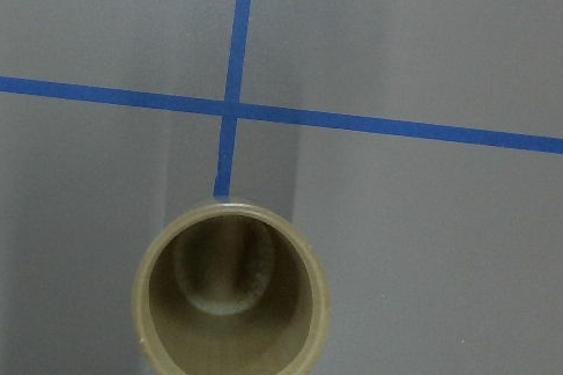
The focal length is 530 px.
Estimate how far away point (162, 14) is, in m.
0.358
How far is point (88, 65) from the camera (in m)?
0.355
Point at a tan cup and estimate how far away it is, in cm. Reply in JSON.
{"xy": [231, 311], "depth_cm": 33.2}
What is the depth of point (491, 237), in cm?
34.8
